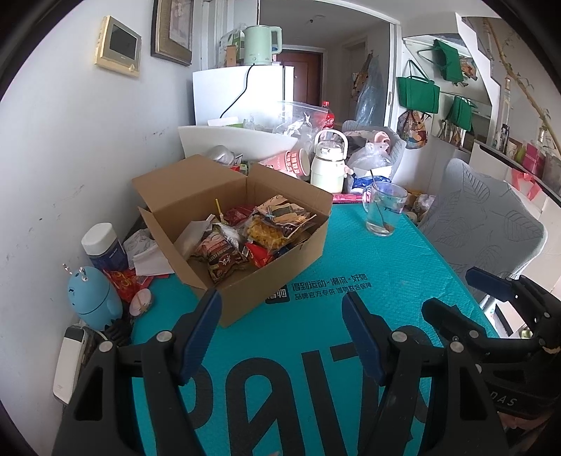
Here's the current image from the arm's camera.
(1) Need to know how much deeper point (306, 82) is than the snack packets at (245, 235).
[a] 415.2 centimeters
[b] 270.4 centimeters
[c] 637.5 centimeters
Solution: b
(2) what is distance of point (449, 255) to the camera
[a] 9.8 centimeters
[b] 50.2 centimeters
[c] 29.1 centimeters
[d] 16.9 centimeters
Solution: b
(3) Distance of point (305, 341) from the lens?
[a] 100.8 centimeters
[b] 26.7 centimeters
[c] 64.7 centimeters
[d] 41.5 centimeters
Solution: b
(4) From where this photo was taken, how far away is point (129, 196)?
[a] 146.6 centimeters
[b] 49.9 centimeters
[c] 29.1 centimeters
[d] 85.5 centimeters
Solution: b
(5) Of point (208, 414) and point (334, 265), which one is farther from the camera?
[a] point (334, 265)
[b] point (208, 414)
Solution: a
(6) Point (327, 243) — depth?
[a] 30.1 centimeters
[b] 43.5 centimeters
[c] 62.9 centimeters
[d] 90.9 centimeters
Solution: b
